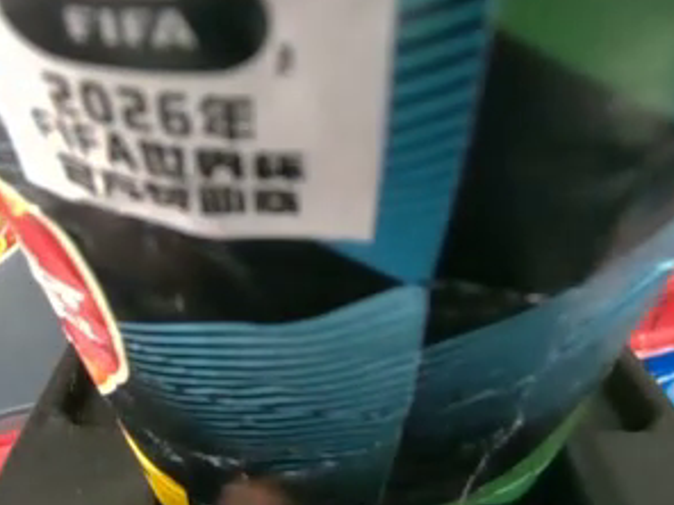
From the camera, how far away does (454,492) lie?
0.07 meters

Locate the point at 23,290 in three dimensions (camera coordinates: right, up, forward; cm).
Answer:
(-15.8, -1.9, 36.9)

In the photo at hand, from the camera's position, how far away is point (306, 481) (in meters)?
0.07

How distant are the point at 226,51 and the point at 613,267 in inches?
1.16

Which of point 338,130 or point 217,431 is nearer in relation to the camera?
point 338,130

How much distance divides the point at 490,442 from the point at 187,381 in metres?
0.03

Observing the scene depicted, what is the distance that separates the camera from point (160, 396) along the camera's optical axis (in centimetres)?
6.0

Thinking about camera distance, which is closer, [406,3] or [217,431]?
[406,3]

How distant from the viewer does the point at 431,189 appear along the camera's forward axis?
1.66 inches

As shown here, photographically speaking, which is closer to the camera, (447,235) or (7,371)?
(447,235)

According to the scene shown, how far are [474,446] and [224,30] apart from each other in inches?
1.75

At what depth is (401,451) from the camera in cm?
6.4

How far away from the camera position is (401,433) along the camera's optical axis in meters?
0.06

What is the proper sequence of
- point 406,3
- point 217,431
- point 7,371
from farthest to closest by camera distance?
point 7,371
point 217,431
point 406,3

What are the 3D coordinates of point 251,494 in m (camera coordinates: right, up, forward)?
(-0.008, -0.022, 0.070)

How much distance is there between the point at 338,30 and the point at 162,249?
1.8 centimetres

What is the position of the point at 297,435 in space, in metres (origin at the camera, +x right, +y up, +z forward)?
(-0.003, -0.015, 0.061)

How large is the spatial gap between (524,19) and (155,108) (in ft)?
0.06

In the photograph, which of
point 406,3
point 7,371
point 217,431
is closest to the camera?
point 406,3

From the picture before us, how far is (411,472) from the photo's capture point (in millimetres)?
67

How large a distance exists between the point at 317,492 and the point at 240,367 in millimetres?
20

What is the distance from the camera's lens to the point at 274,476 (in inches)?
2.62

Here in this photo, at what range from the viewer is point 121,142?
0.131 ft
